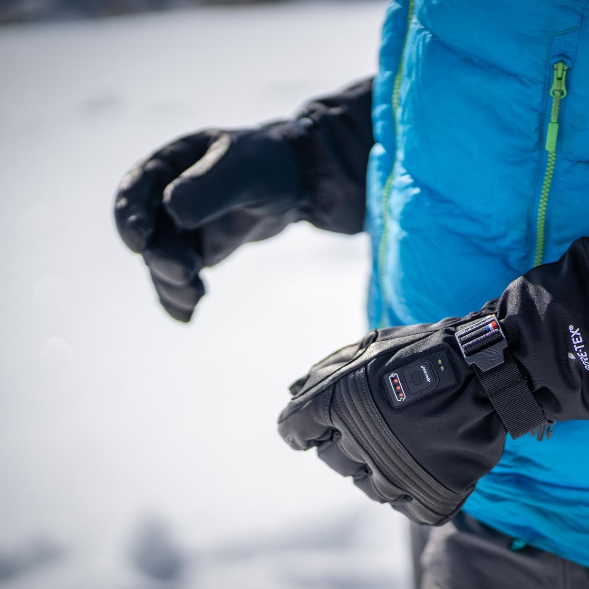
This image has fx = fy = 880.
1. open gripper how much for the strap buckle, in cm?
The strap buckle: about 3.3 cm.
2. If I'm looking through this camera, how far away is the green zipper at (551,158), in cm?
Somewhere near 66.3 cm.
